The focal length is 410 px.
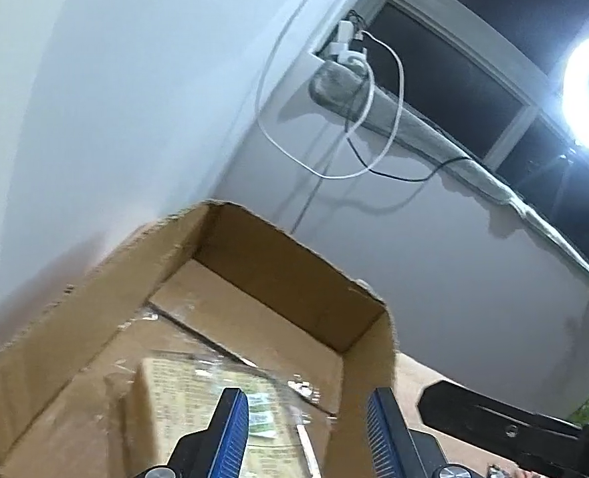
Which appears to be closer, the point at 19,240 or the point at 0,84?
the point at 0,84

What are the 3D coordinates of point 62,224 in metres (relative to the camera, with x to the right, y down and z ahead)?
(-0.123, -0.011, 0.194)

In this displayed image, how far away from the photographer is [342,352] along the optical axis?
0.335 m

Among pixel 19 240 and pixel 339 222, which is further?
pixel 339 222

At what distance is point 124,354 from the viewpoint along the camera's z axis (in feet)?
0.721

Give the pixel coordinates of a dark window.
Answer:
[539,31]

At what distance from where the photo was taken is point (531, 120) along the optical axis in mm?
1310

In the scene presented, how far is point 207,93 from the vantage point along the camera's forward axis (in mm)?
330

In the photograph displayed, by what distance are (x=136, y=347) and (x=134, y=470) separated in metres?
0.084

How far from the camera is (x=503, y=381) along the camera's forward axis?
0.871 metres

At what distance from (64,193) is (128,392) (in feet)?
0.361

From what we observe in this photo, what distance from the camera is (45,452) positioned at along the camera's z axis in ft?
0.471

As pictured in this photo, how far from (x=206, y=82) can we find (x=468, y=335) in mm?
769

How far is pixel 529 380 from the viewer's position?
2.830 ft

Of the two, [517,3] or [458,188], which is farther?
[517,3]

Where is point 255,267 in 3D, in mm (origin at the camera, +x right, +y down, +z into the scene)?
(-32, 23, 330)

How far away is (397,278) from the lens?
2.628 feet

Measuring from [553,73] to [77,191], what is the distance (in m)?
1.603
